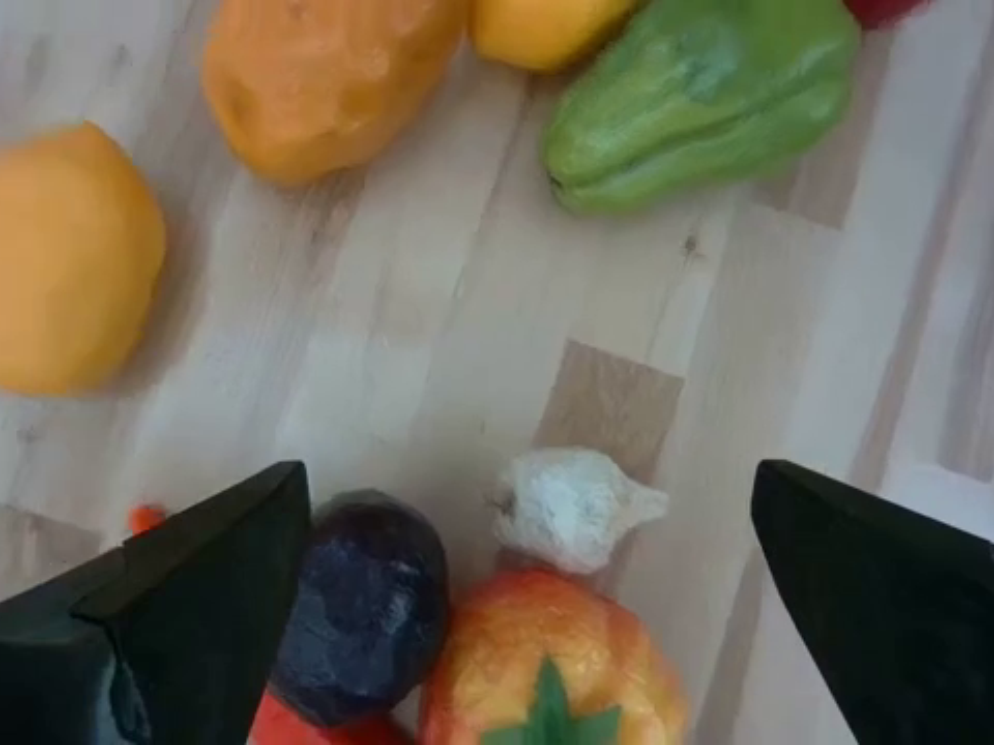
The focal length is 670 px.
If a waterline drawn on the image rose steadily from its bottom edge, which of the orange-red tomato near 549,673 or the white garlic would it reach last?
The white garlic.
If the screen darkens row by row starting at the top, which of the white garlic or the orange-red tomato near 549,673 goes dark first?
The white garlic.
